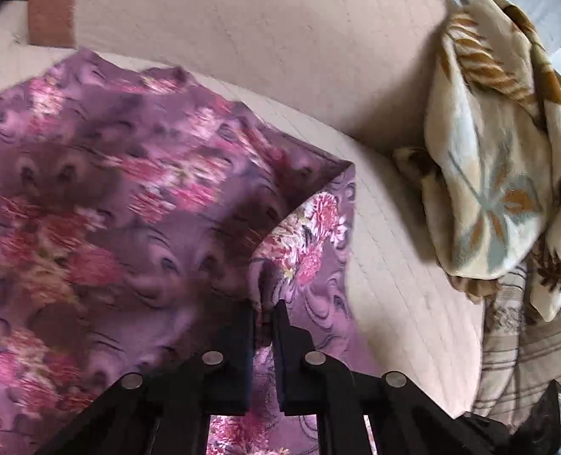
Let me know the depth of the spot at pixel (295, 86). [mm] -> about 227 mm
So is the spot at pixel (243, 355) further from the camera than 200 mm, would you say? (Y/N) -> N
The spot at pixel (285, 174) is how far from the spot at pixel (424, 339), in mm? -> about 244 mm
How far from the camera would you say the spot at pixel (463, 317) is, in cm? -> about 31.4 cm
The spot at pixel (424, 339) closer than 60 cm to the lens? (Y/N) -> Y
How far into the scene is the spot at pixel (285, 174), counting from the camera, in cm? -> about 18.4 cm
